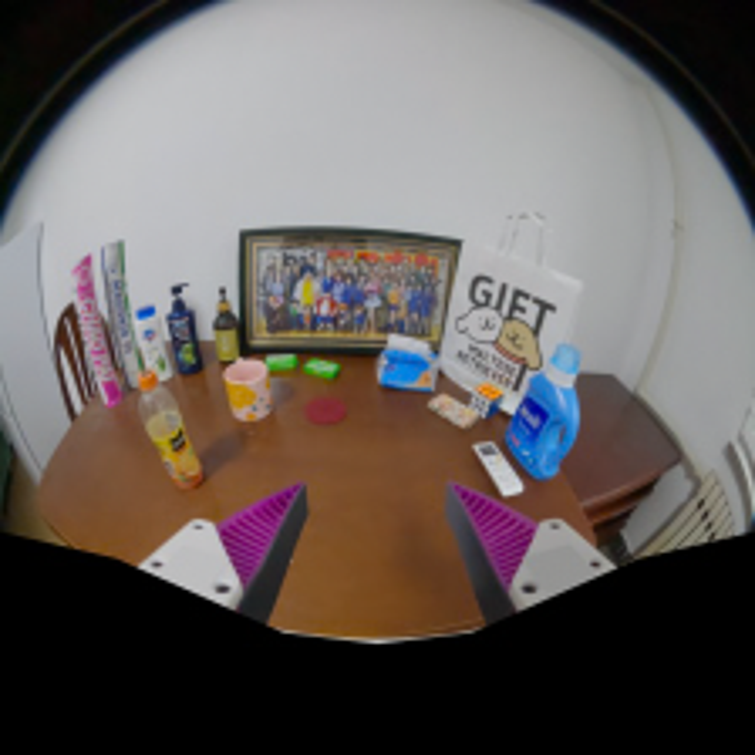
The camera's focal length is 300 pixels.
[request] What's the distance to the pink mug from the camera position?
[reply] 0.518 m
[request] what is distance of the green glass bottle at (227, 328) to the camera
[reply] 0.685 m
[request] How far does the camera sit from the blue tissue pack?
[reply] 0.712 m
